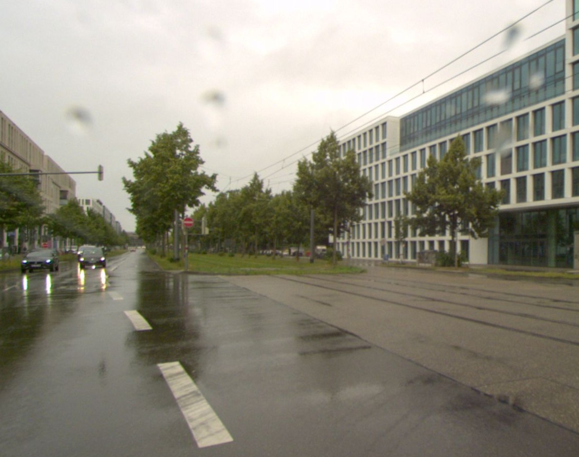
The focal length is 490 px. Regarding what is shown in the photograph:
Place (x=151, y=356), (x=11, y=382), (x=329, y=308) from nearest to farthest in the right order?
(x=11, y=382), (x=151, y=356), (x=329, y=308)

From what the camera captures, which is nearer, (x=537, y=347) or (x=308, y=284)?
(x=537, y=347)

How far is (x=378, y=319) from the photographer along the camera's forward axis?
10.4 meters

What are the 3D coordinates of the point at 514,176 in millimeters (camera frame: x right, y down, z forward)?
(25284, -5871, 51363)

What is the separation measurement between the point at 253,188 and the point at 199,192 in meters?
31.8

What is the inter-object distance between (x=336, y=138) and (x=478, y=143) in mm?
28546

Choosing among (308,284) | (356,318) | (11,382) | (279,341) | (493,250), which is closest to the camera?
(11,382)

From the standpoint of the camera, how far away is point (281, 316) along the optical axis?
11.5 meters

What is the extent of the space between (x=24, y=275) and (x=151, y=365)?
32843 millimetres

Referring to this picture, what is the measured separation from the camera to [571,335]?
25.8ft

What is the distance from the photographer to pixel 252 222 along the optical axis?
70323mm

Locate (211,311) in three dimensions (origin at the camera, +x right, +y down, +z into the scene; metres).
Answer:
(-1.71, 2.03, 12.72)

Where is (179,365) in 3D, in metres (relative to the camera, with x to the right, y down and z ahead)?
(-1.41, 1.89, 7.26)

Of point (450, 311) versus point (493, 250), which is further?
point (493, 250)

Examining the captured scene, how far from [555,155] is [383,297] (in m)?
40.9

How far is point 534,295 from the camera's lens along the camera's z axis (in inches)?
599

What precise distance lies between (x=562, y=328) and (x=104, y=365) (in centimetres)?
785

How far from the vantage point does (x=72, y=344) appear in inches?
360

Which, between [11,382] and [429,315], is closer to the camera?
[11,382]

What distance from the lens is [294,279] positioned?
22.8 m

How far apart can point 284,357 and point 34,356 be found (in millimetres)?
3713

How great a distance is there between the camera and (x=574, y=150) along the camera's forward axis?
43.3 meters

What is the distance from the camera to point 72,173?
103 ft
